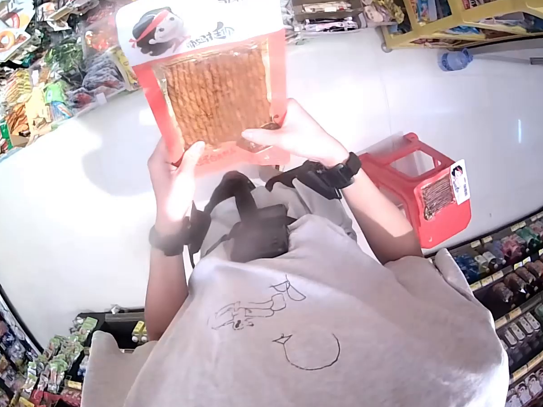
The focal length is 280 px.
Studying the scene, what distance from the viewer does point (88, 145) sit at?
1.323m

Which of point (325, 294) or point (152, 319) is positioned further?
point (152, 319)

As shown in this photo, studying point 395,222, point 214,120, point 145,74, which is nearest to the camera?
point 145,74

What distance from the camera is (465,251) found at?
1448 millimetres

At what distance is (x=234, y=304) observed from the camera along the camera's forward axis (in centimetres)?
27.8

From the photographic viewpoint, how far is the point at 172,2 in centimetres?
20.1

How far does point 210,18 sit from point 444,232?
3.690 ft

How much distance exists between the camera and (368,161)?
1.292m

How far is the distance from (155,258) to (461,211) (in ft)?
3.714

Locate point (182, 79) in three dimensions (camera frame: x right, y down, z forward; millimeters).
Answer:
(-102, -146, 289)

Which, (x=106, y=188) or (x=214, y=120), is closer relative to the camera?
(x=214, y=120)

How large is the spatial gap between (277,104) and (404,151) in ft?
3.655

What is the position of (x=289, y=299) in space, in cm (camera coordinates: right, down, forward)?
(2.0, 10.3, 28.5)

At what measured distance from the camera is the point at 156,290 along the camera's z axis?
38.8 cm

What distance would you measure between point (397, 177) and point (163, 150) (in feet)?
3.199

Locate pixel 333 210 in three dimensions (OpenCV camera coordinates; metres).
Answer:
(0.110, 0.013, 0.481)

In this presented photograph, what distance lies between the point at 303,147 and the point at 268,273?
0.545ft

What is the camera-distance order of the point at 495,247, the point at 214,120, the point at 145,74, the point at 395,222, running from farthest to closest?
the point at 495,247
the point at 395,222
the point at 214,120
the point at 145,74

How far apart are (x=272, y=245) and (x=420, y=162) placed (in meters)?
1.269

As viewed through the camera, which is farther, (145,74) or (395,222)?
(395,222)

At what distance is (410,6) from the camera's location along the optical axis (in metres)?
0.794

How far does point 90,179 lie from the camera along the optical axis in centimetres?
140.2

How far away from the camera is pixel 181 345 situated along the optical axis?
0.263 meters
